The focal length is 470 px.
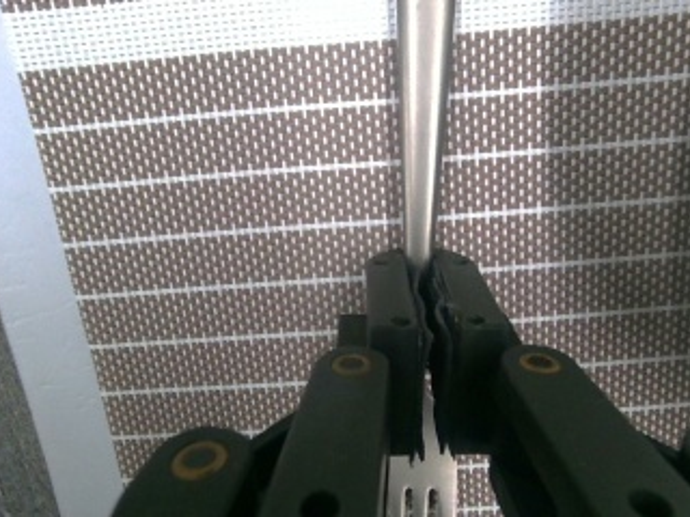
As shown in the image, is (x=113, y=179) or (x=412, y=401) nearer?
(x=412, y=401)

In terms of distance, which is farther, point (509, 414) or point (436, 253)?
point (436, 253)

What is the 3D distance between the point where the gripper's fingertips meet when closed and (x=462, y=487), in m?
0.053

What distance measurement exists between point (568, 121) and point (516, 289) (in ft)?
0.126

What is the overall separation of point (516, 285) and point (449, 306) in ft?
0.125

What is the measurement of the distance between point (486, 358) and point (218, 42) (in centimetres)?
8.1

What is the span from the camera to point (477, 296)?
7.7 centimetres

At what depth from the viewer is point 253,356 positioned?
4.58 inches

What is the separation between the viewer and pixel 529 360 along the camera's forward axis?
0.068m

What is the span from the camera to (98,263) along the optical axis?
113 mm

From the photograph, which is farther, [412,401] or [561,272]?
[561,272]

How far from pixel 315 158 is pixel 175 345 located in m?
0.058

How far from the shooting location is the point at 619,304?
106 millimetres

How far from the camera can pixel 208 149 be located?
10.4 cm

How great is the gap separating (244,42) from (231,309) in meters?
0.059

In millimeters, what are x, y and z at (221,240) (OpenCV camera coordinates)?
(-28, -4, 109)

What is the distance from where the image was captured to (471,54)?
0.311 ft

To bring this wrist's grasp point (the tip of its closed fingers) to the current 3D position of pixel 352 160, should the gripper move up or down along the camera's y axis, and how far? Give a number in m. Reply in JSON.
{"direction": "up", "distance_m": 0.030}

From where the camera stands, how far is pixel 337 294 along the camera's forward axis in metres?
0.111

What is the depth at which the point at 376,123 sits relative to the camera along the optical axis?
0.328 ft

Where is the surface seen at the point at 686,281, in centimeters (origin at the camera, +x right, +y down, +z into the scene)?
(7.9, 0.5, 10.3)

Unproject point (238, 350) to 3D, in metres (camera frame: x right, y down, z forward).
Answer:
(-0.026, 0.022, 0.116)

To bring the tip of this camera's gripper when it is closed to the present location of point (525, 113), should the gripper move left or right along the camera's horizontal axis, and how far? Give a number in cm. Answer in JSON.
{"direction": "right", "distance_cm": 2.2}

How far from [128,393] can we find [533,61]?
12.3 centimetres

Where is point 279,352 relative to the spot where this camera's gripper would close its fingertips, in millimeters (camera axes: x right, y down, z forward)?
(-32, 14, 4)
